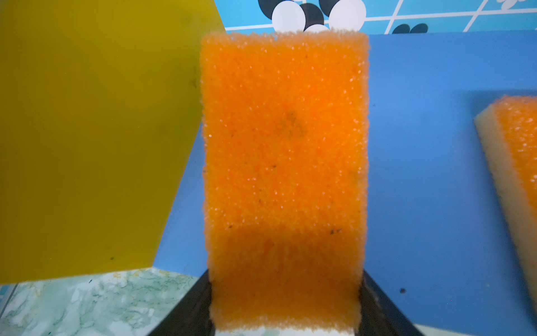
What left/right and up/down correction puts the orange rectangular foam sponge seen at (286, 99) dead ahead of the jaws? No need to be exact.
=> right by 2 mm, up by 77 mm
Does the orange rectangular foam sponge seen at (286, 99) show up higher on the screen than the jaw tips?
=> yes
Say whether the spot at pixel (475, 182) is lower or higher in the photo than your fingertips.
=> higher
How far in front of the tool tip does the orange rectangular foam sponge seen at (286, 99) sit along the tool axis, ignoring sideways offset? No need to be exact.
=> 10 mm
